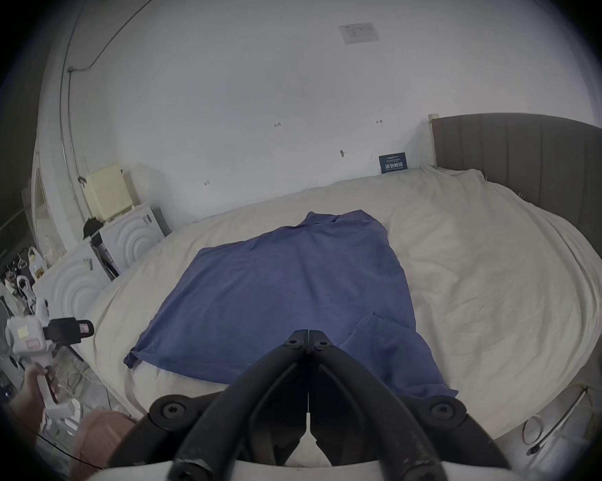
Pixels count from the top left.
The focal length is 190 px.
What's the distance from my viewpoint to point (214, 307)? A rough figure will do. 40 centimeters
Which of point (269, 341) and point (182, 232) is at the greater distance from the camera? point (182, 232)
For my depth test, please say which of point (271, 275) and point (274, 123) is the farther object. point (274, 123)
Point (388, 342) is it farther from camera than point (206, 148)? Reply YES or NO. NO
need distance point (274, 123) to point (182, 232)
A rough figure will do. 94 centimeters
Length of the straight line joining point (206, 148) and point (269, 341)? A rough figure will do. 137 centimeters
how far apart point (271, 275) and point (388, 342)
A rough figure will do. 31 centimeters
